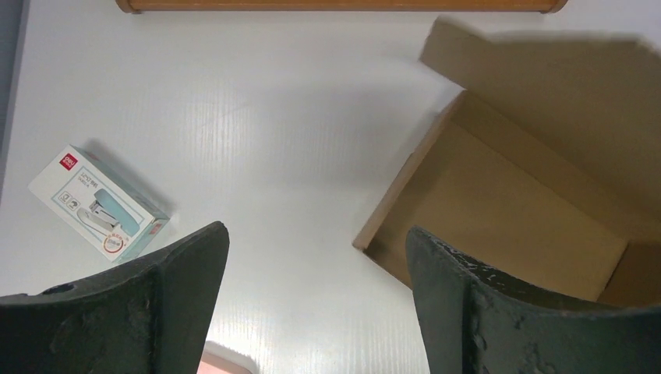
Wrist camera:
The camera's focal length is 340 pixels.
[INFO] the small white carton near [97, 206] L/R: Left
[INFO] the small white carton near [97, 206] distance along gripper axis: 10.1 cm
